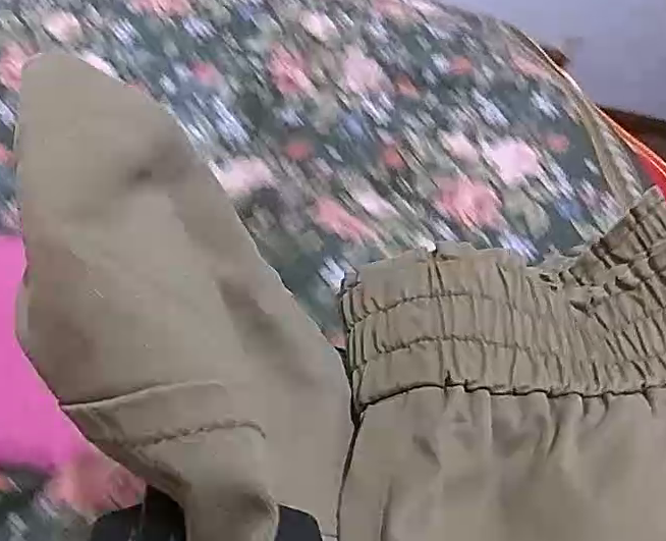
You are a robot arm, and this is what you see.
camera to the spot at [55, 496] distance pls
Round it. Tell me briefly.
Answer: Its depth is about 26 cm.
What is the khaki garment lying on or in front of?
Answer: The khaki garment is on or in front of a dark fabric with a floral pattern.
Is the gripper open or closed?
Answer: It's hard to tell, as cloth covers it
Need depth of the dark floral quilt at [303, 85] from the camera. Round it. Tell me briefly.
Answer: I'd say 60 cm.
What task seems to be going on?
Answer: Handling or folding clothing
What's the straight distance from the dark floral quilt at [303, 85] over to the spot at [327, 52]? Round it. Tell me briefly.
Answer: About 4 cm.
